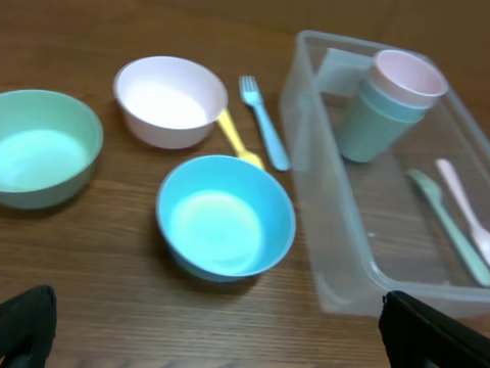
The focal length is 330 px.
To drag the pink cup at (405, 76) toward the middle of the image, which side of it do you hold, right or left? left
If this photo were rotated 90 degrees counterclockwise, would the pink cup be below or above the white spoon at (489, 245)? below
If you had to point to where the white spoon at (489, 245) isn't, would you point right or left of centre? left
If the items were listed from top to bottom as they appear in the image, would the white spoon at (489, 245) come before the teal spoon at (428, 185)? no
